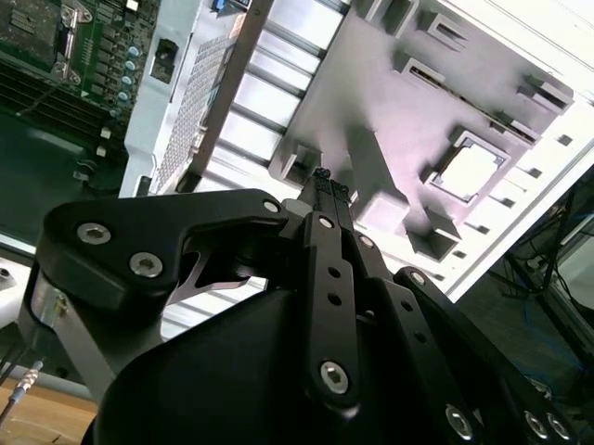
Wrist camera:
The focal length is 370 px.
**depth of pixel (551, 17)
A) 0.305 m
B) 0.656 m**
A)

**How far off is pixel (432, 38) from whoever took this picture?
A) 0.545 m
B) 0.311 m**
B)

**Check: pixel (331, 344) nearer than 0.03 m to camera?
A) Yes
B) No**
B)

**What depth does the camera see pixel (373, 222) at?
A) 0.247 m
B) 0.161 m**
A)

